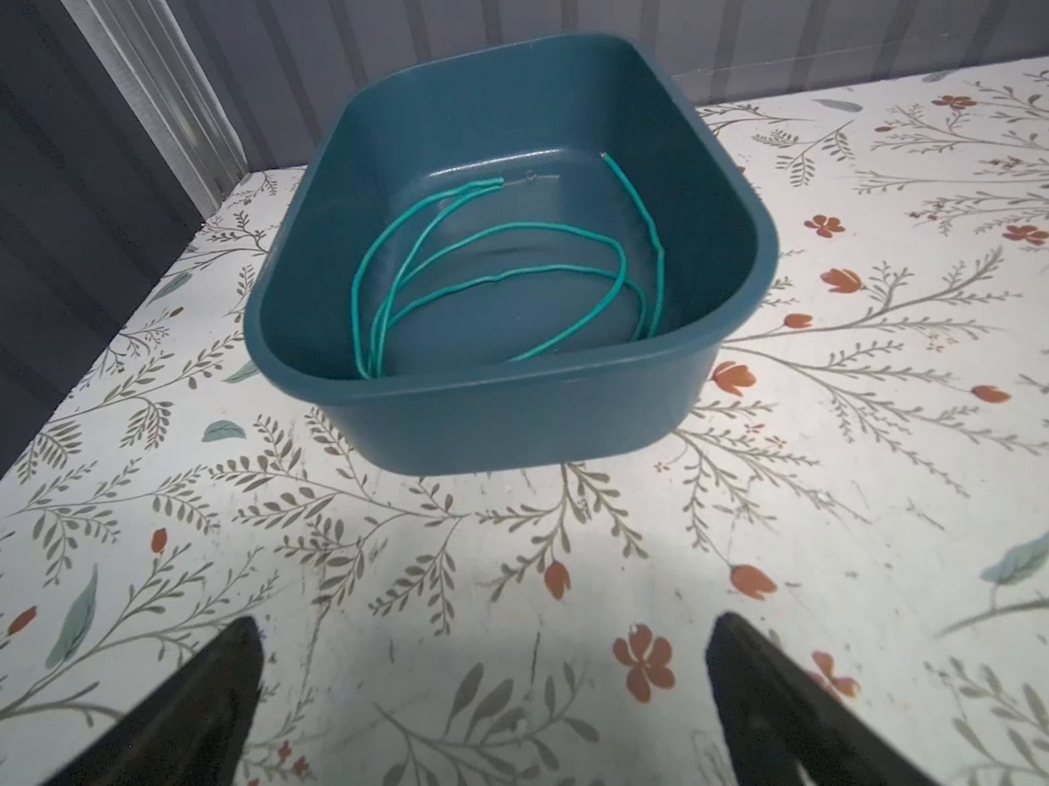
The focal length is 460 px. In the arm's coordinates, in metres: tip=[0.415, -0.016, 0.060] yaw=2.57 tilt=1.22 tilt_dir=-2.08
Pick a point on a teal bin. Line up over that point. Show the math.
Teal bin: pixel (517, 112)
Spot straight below the gripper: (511, 695)
Error right in the image: about 0.024 m
Error up in the image: about 0.283 m
Image right, in the arm's axes = (cos(yaw), sin(yaw)) = (cos(2.57), sin(2.57)) = (-0.841, 0.541)
Image up, in the arm's axes = (-sin(yaw), cos(yaw)) = (-0.541, -0.841)
Move = error right * image right + error up * image up = 0.024 * (-0.841, 0.541) + 0.283 * (-0.541, -0.841) = (-0.173, -0.225) m
New position = tip + move = (0.415, -0.016) + (-0.173, -0.225) = (0.242, -0.241) m
Length of the move = sqrt((-0.173)^2 + (-0.225)^2) = 0.284 m
Lined up already (within 0.02 m)? 0.284 >= 0.02, so no
